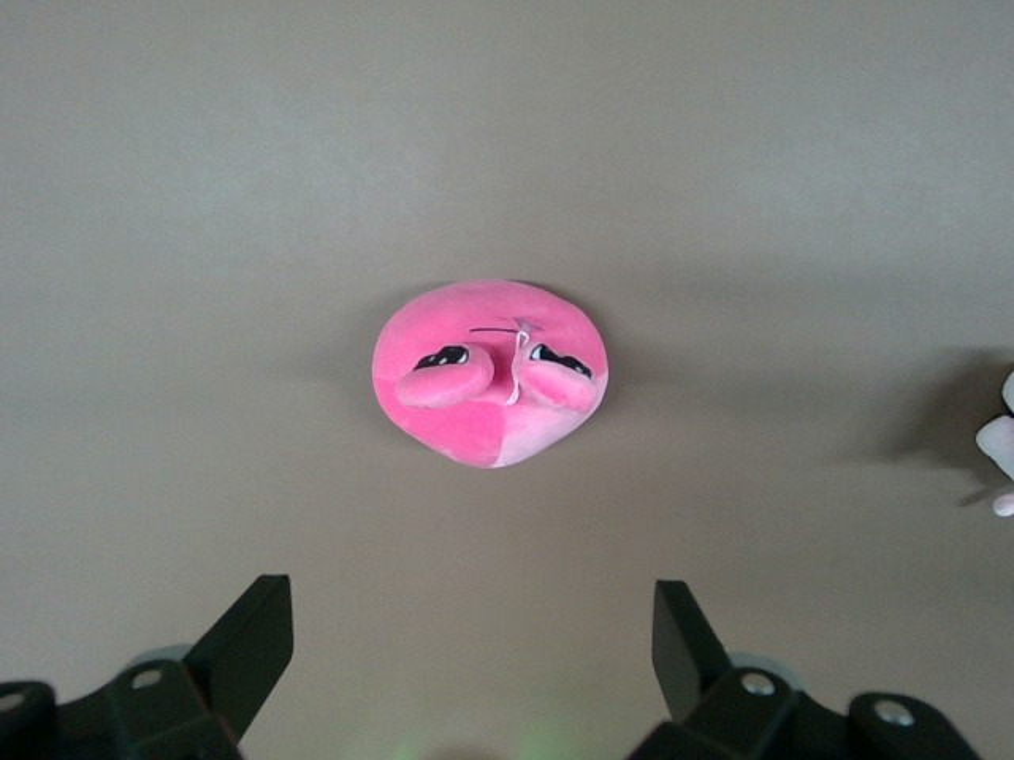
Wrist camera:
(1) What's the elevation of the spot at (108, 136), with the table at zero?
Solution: The spot at (108, 136) is 0.0 cm above the table.
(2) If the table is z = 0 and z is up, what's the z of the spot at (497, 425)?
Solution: Measured up from the table, the spot at (497, 425) is at 12.7 cm.
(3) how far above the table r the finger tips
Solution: The fingertips are 40.6 cm off the table.
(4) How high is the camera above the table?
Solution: The lens's height over the table is 55.2 cm.
